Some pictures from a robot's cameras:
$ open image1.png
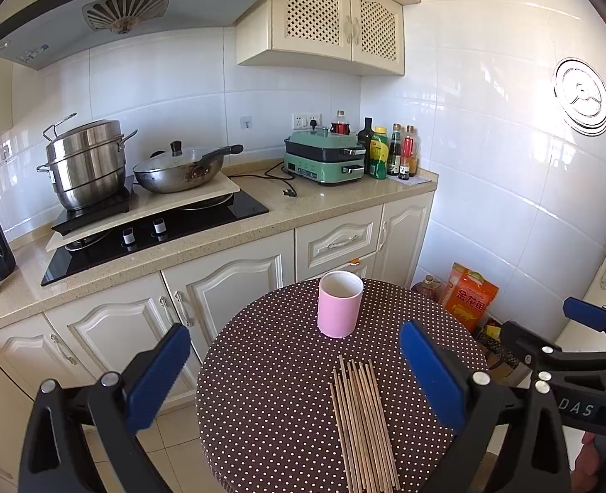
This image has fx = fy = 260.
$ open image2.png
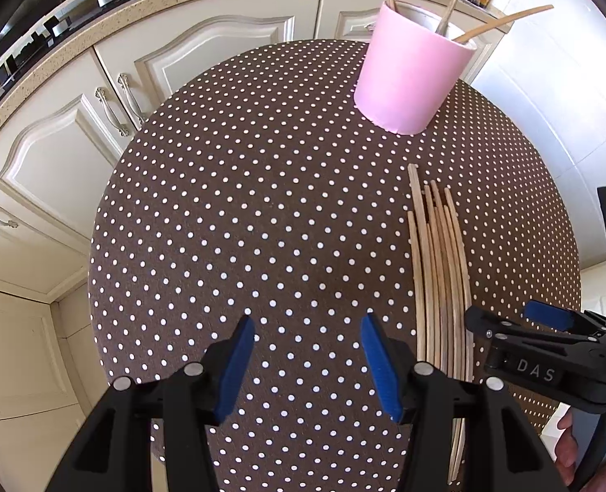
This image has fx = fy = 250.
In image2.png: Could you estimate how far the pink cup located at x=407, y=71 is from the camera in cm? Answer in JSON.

{"value_cm": 14.2}

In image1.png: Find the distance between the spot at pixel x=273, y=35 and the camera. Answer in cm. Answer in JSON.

{"value_cm": 64.9}

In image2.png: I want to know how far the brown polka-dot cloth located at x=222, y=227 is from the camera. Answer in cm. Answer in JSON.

{"value_cm": 16.2}

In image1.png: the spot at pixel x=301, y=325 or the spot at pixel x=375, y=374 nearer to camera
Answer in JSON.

{"value": "spot at pixel x=375, y=374"}

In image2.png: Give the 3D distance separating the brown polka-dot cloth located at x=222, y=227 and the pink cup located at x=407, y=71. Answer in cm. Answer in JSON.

{"value_cm": 17.6}

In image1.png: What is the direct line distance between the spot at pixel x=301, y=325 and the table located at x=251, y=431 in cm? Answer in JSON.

{"value_cm": 24.1}

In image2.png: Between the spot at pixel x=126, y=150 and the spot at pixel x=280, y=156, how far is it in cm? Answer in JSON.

{"value_cm": 14.4}

